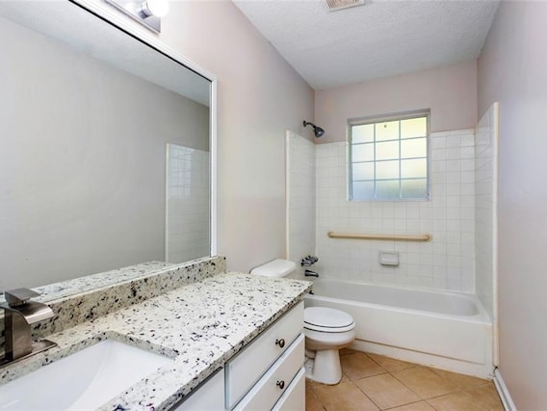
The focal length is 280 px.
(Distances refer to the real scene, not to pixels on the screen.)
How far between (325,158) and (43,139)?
8.95 ft

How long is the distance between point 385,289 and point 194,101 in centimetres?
253

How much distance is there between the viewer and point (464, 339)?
2.07 m

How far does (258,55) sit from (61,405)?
2209 mm

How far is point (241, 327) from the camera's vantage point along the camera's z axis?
0.91m

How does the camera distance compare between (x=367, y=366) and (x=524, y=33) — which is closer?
(x=524, y=33)

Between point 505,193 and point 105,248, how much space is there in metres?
2.24

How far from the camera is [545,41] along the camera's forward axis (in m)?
1.23

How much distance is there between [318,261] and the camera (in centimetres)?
320

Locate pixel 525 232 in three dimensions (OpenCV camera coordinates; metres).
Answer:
(1.26, 0.14, 1.47)

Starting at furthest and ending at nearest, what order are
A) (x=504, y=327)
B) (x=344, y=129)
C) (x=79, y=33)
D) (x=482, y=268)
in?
1. (x=344, y=129)
2. (x=482, y=268)
3. (x=504, y=327)
4. (x=79, y=33)

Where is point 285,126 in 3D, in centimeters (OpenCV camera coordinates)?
(11, -71, 255)

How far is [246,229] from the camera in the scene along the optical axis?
1.94 m

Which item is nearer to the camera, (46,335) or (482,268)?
(46,335)

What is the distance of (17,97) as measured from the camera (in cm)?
81

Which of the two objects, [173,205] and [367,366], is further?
[367,366]

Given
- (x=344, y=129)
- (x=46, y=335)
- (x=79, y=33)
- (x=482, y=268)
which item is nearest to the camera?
(x=46, y=335)

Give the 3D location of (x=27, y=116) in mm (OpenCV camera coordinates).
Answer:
(-753, -273, 831)

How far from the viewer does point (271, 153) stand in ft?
7.48

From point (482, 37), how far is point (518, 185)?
1429 millimetres

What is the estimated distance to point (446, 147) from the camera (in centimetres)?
277

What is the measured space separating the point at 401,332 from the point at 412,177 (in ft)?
5.04

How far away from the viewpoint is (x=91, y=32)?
1020mm
